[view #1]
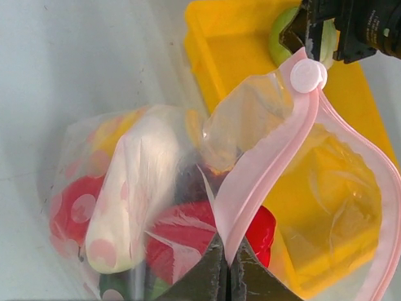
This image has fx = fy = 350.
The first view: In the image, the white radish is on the left.
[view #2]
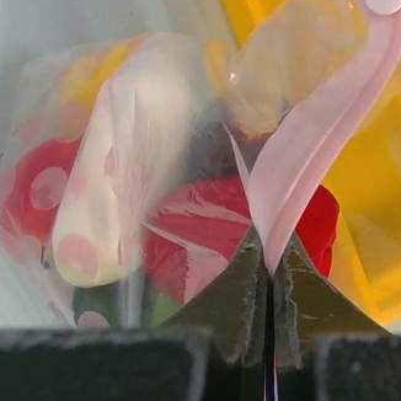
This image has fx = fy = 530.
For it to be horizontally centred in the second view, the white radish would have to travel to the right.
